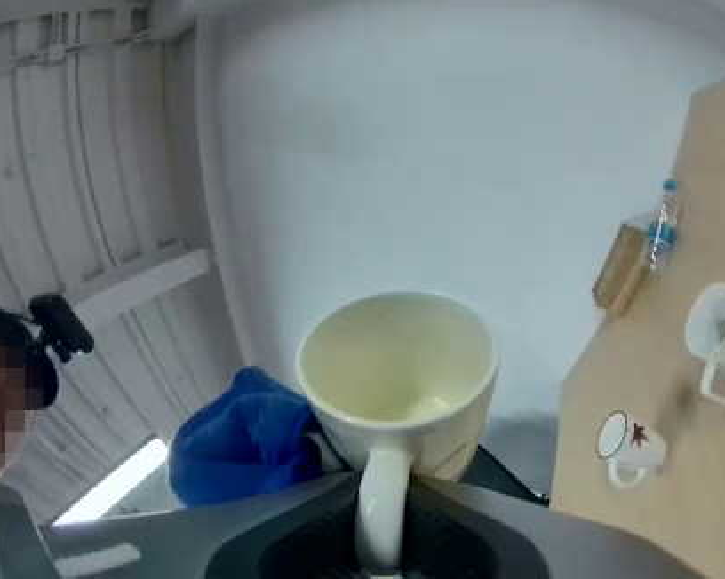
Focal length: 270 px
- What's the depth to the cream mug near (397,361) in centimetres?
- Depth: 13.4 centimetres.
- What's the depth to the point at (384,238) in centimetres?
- Depth: 101.9 centimetres.
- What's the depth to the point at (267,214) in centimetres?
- Depth: 131.0 centimetres.
